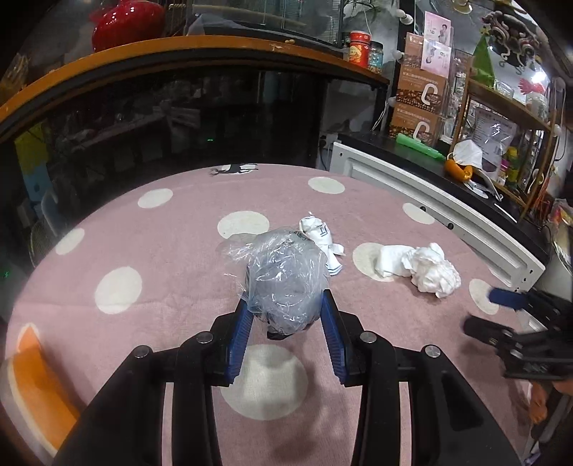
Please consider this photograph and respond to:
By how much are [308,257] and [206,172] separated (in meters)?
0.38

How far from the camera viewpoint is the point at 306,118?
1069 millimetres

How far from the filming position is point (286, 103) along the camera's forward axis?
109.9 cm

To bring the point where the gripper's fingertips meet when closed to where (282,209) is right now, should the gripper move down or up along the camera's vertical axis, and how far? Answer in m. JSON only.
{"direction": "up", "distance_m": 0.081}

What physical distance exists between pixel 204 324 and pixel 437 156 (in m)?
0.83

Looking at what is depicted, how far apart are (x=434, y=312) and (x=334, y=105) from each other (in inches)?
45.61

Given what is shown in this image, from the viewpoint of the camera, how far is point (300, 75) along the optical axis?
93.0cm

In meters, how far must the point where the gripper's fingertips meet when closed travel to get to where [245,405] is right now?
0.10

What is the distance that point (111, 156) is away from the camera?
810mm

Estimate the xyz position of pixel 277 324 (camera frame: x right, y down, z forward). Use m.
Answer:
(-0.005, 0.045, 0.111)

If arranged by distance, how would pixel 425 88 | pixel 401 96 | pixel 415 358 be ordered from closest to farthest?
pixel 415 358 < pixel 425 88 < pixel 401 96

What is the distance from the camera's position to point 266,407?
133 millimetres

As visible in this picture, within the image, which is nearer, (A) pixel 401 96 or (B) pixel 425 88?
(B) pixel 425 88

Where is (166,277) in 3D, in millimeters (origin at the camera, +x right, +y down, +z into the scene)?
(-136, 42, 218)

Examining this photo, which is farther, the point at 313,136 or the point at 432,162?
the point at 313,136

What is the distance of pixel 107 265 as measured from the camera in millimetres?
216

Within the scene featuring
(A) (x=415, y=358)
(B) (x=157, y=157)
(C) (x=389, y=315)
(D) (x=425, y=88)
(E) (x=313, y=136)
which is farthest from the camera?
(E) (x=313, y=136)

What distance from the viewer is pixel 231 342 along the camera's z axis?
0.251 ft

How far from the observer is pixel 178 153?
1.03 metres

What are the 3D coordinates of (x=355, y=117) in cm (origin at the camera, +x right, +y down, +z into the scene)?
(35.4, -63.7, 97.4)

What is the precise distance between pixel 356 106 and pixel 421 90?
1.434 feet

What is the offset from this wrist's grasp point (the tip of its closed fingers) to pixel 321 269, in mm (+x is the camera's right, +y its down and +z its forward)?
(21, -18, 1)

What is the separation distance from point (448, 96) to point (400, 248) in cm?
75.3

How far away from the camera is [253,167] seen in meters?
0.45

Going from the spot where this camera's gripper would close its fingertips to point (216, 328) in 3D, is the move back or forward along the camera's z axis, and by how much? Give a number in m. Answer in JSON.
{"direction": "back", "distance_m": 0.046}

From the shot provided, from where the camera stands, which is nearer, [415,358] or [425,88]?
[415,358]

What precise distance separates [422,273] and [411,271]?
1.4 centimetres
